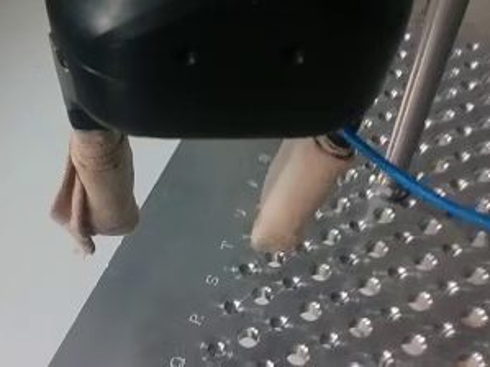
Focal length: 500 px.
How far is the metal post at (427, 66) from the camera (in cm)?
18.3
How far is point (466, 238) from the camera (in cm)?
22.3
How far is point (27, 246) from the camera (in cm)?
24.7
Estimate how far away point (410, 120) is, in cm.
21.0
